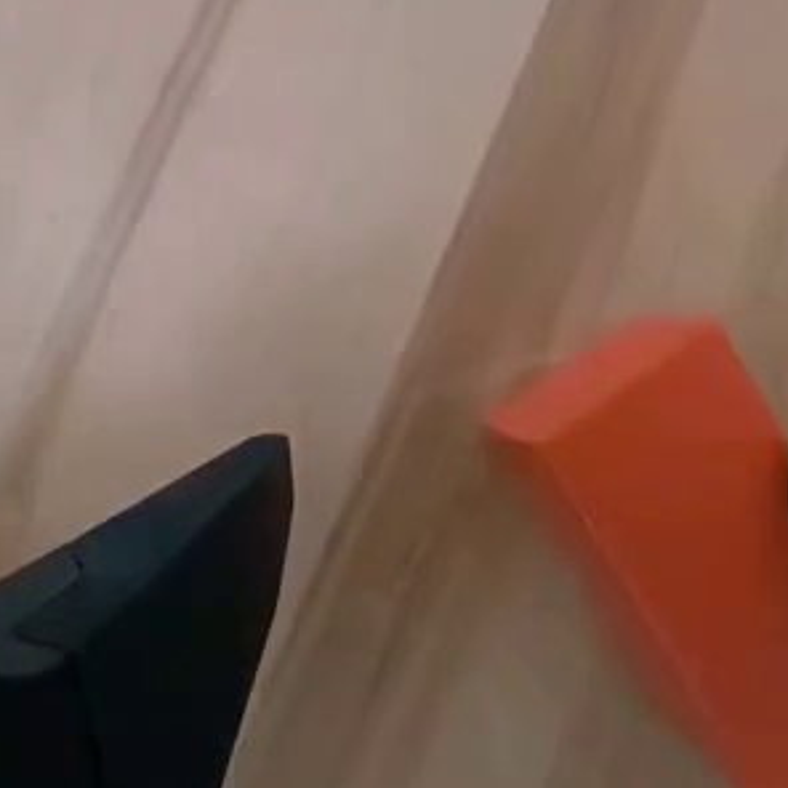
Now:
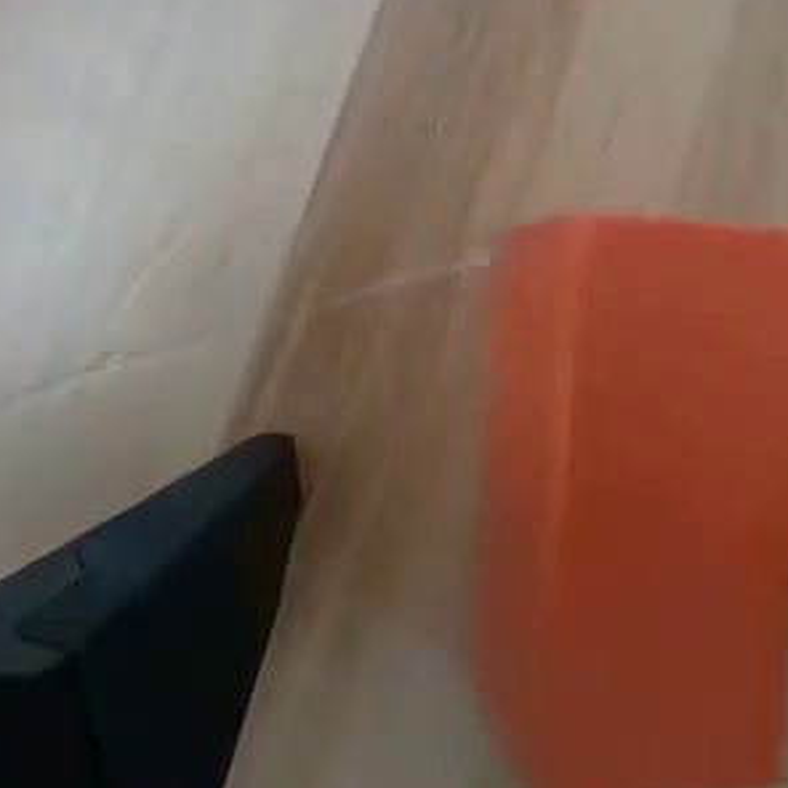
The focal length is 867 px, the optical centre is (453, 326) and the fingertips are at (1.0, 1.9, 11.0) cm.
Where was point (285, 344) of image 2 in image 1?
[399, 422]
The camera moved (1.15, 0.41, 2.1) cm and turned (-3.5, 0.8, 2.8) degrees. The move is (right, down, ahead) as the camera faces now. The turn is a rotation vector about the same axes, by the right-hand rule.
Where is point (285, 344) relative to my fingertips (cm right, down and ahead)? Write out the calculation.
Match in image 1: (399, 422)
Lens distortion: small
Without the rotation = (399, 422) rotated by (3.5, -0.8, -2.8) degrees = (391, 372)
Disparity in x = 391 - 285 = 106 px
Pixels from centre = 391 - 453 = -62 px
Depth = (focal length × move right - pixels from centre × move ahead) / disparity = (867 × 1.15 - (-62) × 2.1) / 106 = (997.05 - (-130.2)) / 106 = 1127.25 / 106 = 10.6 cm
Right of the camera = (x - centre x) × depth / focal length = (285 - 453) × 10.6 / 867 = -2.1 cm
Down from the camera = (y - centre y) × depth / focal length = (344 - 326) × 10.6 / 867 = 0.2 cm
Offset = (right, down, depth) - fingertips = (-2.1, 0.2, 10.6) - (1.0, 1.9, 11.0) = (-3.1, -1.7, -0.4) cm
Between the fingers? maybe
